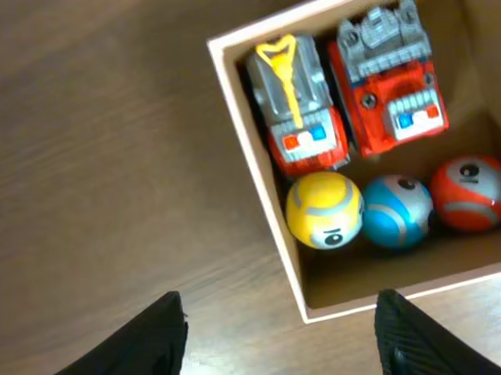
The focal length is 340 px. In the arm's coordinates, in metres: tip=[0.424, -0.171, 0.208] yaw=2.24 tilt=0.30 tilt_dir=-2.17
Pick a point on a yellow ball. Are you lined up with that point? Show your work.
Yellow ball: at (326, 203)
Going straight down, the gripper lands at: (301, 203)
Gap right in the picture: about 0.018 m
Gap up in the picture: about 0.001 m
Picture right, in the arm's axes = (cos(yaw), sin(yaw)) = (cos(2.24), sin(2.24)) = (-0.620, 0.784)
Picture up, in the arm's axes = (-sin(yaw), cos(yaw)) = (-0.784, -0.620)
Move = gap right * picture right + gap up * picture up = 0.018 * (-0.620, 0.784) + 0.001 * (-0.784, -0.620) = (-0.012, 0.013) m
Goal = tip + move = (0.424, -0.171) + (-0.012, 0.013) = (0.412, -0.158) m
Length of the move = sqrt((-0.012)^2 + 0.013^2) = 0.018 m
Lined up (within 0.02 m)? 0.018 < 0.02, so yes
